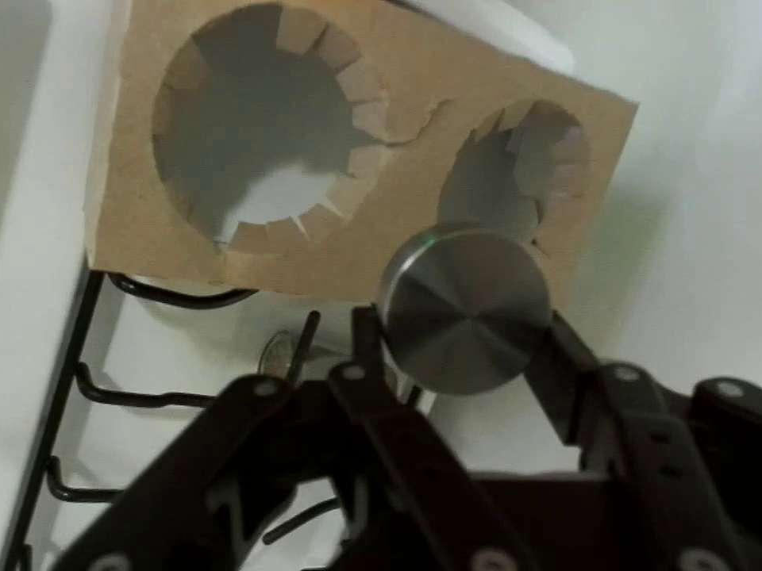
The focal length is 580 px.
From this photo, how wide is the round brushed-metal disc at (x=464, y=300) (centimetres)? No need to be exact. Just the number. 4
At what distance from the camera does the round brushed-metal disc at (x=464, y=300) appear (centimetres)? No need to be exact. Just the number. 15
